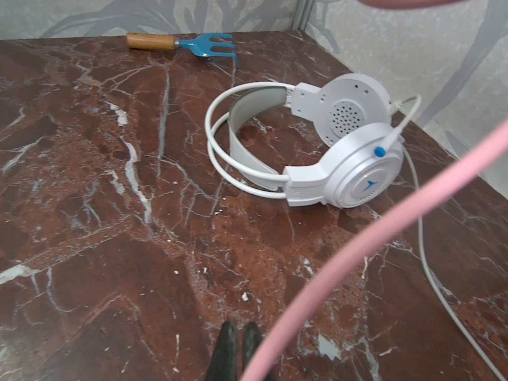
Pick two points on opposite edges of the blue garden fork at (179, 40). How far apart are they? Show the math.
Physical size ≈ 17.7 cm
Opposite edges: (135, 33), (234, 50)
Size in the image = √((234 − 135)² + (50 − 33)²) = 100 px
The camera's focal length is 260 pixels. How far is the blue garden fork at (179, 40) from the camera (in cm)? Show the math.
Distance = focal length × physical size / size in the image = 260 × 17.7 / 100 = 46.0 cm
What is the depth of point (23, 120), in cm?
30.9
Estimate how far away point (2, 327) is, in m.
0.186
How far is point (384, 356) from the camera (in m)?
0.217
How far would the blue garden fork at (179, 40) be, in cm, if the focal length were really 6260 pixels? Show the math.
Distance = focal length × physical size / size in the image = 6260 × 17.7 / 100 = 1108.0 cm
